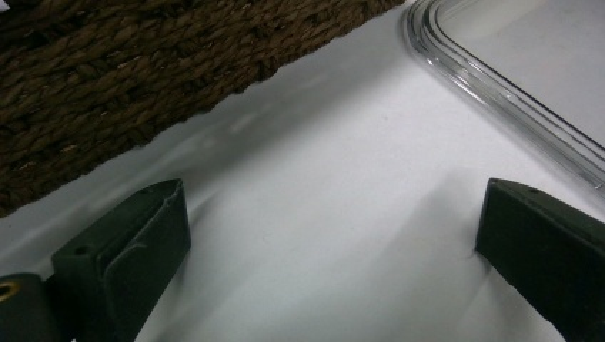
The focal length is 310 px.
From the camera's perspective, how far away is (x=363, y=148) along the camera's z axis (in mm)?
112

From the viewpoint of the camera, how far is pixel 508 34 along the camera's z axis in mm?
139

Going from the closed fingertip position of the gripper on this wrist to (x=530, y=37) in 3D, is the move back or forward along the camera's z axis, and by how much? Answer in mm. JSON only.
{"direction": "forward", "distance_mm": 24}

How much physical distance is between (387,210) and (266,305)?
0.157 ft

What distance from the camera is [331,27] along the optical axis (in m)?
0.126

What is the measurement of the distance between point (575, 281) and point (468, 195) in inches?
1.77

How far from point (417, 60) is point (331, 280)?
9.7 centimetres

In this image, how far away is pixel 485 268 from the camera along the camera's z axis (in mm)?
93

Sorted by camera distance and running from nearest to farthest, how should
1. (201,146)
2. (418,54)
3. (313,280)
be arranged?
(313,280)
(201,146)
(418,54)

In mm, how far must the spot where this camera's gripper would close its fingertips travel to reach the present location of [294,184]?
15

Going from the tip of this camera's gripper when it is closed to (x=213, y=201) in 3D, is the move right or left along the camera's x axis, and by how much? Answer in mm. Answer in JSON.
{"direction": "left", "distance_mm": 39}

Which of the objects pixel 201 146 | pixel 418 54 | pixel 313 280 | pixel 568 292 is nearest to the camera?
pixel 568 292

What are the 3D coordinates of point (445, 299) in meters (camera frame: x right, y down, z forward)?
(0.041, 0.037, 0.089)

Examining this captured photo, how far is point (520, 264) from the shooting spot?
0.073 metres

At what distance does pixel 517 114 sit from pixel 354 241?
0.267 ft

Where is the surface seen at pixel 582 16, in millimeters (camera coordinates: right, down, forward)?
(131, -73, 145)

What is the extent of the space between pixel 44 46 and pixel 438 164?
0.120m

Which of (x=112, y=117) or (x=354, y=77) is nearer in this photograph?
(x=112, y=117)

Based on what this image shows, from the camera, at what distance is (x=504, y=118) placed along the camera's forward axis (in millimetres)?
117

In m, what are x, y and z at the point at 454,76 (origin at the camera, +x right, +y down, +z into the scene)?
(0.062, -0.039, 0.126)

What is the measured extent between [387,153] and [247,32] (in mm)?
64

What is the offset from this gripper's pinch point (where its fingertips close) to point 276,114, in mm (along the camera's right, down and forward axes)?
(-20, -29, 5)

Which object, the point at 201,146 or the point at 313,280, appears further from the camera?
the point at 201,146

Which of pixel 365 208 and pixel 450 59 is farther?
pixel 450 59

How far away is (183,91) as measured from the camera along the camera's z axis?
0.341 feet

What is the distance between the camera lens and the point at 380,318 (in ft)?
0.284

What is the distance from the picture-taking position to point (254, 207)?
101mm
